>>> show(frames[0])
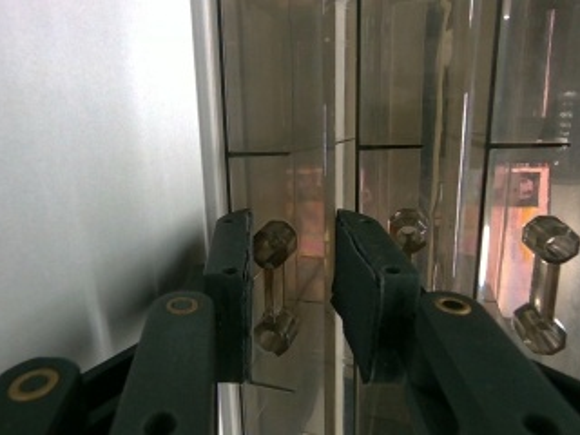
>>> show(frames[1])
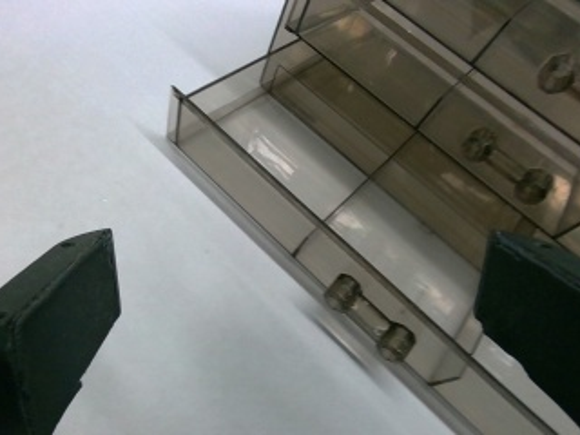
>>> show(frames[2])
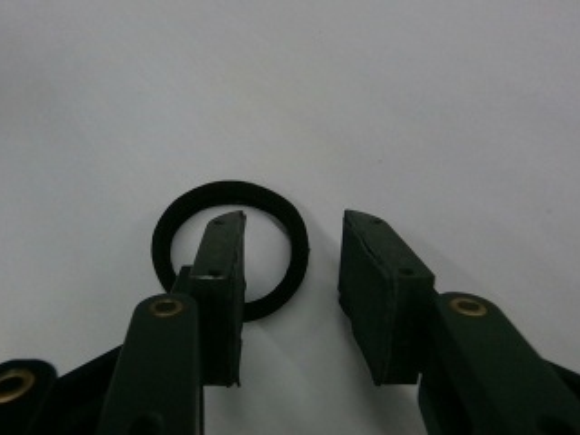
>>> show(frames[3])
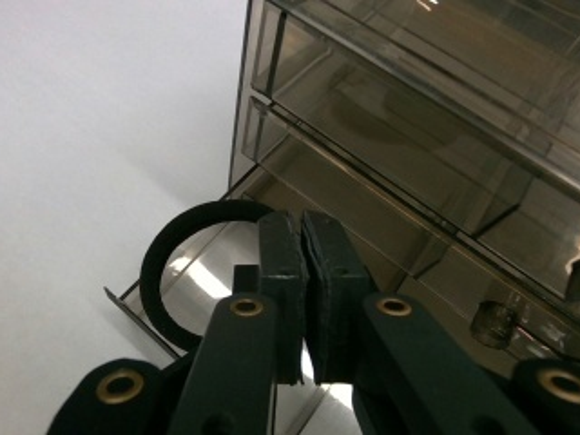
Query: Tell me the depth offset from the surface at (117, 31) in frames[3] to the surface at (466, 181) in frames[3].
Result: -125 millimeters
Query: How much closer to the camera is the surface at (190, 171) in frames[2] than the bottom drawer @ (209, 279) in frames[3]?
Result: 30 millimeters
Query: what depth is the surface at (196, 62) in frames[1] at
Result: 210 millimeters
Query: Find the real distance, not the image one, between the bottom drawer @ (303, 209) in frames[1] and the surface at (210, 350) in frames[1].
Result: 58 millimeters
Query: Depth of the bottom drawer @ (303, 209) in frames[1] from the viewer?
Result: 141 millimeters
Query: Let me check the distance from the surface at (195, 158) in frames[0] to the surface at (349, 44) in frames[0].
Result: 47 millimeters
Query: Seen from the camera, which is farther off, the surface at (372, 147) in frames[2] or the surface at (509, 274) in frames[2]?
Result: The surface at (372, 147) in frames[2]
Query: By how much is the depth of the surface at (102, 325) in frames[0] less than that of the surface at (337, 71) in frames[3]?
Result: 30 millimeters
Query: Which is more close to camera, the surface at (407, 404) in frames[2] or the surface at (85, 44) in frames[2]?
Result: The surface at (407, 404) in frames[2]
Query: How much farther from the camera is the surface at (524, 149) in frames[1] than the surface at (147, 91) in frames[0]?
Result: 73 millimeters
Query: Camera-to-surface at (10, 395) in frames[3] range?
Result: 131 millimeters
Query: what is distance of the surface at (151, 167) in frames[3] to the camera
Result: 186 millimeters
